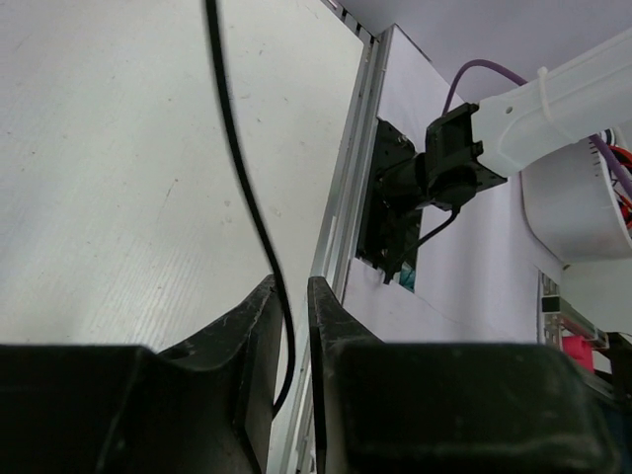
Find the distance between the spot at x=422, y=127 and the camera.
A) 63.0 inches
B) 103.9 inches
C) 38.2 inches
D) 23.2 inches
D) 23.2 inches

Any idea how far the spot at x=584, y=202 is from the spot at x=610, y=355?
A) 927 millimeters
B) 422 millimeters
B) 422 millimeters

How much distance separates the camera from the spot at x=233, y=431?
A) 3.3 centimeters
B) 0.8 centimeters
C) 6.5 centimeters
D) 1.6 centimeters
C) 6.5 centimeters

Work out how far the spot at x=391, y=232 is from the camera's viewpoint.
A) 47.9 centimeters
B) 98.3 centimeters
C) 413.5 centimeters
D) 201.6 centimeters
A) 47.9 centimeters

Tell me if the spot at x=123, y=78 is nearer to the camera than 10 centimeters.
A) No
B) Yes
A) No

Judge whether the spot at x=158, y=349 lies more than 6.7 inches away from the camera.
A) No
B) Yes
B) Yes

